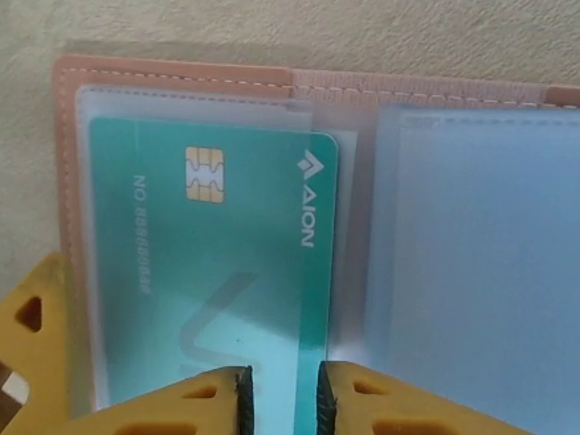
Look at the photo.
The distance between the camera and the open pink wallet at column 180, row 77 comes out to 11.0 cm.
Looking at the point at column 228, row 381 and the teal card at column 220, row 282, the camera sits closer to the point at column 228, row 381.
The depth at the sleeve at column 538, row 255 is 9.0 cm.
